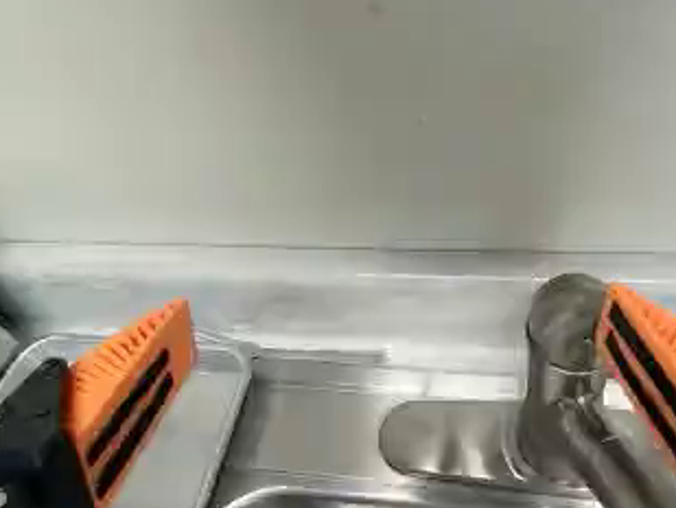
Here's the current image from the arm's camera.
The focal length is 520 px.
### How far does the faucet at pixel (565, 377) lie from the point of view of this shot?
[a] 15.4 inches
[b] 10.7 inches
[b]

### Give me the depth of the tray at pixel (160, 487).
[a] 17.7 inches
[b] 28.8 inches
[a]

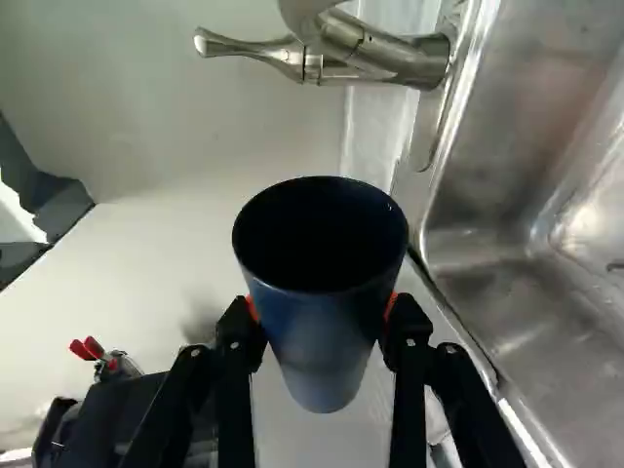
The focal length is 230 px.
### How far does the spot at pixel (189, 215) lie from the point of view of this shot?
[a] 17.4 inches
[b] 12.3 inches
[a]

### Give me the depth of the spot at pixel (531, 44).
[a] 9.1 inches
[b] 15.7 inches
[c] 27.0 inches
[a]

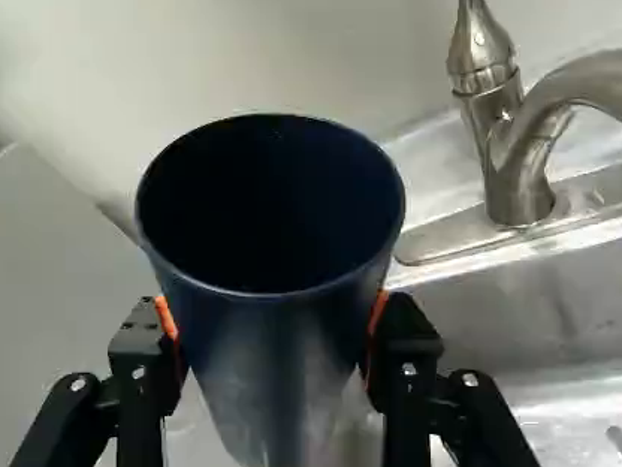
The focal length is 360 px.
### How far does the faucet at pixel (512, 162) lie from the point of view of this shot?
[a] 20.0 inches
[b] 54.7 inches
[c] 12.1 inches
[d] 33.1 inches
[c]

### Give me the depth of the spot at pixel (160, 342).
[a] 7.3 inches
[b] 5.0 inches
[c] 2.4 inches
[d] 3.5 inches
[b]

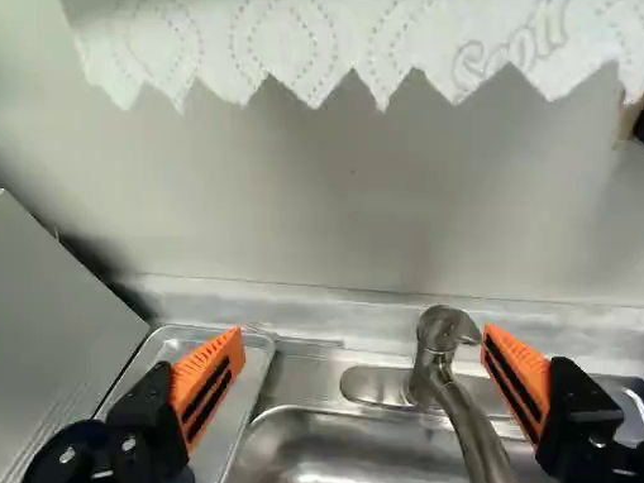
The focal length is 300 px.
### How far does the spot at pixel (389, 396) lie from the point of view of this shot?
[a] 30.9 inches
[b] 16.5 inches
[b]

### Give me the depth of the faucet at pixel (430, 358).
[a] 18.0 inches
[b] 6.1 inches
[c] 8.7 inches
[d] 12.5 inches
[d]

